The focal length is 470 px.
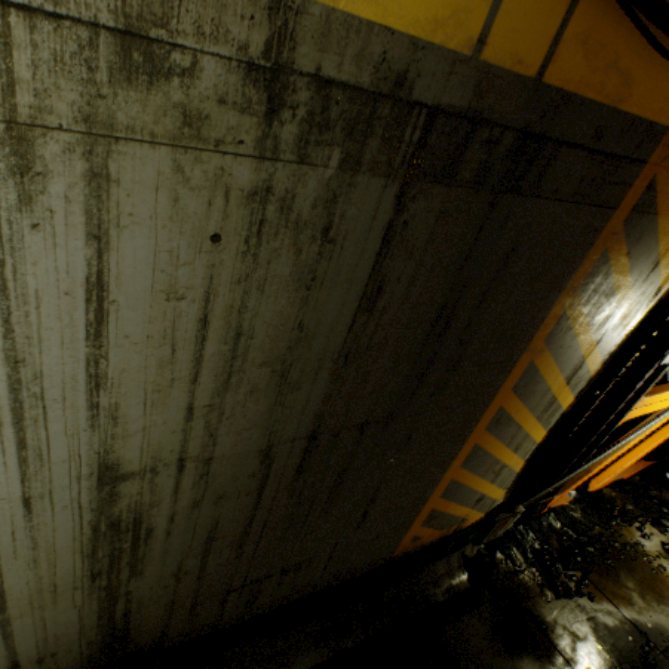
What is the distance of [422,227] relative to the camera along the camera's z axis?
8.13 ft

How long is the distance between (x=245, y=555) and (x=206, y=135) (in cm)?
297

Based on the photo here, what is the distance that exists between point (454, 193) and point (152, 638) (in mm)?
3803

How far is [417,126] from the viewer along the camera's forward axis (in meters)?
2.13

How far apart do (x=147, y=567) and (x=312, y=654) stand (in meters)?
3.00

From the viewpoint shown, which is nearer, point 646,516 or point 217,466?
point 217,466

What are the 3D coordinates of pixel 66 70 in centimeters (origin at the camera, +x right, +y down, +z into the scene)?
(-75, -73, 133)

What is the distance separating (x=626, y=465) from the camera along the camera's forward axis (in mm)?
8930

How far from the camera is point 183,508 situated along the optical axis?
269cm

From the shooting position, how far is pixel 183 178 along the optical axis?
167cm

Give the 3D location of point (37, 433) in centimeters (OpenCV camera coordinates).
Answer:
(-127, 42, 187)

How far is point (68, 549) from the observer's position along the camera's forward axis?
2351 mm

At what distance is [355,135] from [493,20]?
680mm

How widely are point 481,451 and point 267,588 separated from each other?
7.89 feet

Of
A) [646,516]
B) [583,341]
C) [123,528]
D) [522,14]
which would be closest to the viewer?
[522,14]

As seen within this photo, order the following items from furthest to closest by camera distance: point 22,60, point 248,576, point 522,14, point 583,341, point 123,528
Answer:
point 583,341 > point 248,576 > point 123,528 > point 522,14 > point 22,60

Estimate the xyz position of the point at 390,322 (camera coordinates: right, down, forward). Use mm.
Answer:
(305, -53, 2774)

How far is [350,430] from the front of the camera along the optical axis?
321 centimetres

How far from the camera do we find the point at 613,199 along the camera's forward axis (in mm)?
3302

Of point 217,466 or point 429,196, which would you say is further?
point 217,466

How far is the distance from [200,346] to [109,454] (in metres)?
0.72

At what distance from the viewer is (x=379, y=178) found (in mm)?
2160

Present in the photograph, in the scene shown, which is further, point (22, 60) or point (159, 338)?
point (159, 338)
